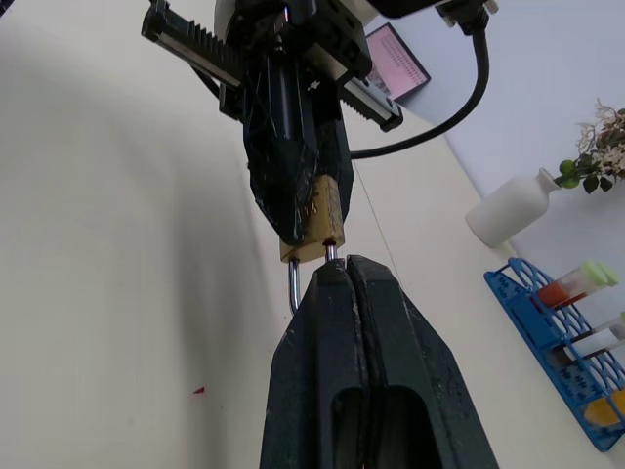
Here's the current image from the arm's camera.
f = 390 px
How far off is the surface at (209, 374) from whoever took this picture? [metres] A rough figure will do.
0.22
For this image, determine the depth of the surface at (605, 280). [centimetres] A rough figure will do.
53
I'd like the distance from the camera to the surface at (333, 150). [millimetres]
145
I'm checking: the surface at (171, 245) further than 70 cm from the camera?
nope
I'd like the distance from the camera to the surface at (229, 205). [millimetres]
329
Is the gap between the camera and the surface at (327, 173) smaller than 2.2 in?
nope
